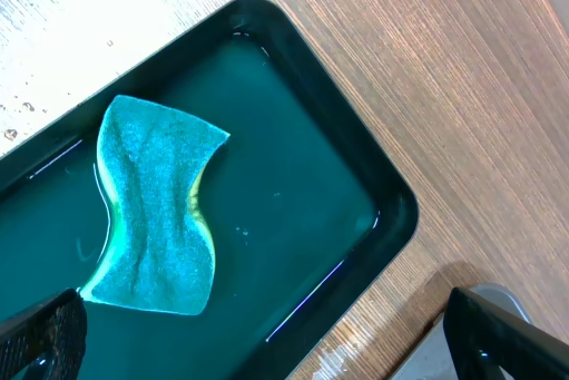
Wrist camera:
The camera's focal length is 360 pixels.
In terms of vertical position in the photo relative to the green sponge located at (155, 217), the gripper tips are further down.
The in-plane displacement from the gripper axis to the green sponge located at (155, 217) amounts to 5.8 cm to the left and 3.1 cm down.
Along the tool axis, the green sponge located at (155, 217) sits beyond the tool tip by 9.5 cm.
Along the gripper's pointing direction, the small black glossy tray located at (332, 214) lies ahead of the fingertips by 15.5 cm.
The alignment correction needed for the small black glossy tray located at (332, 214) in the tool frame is 4.9 cm to the right and 6.6 cm down.
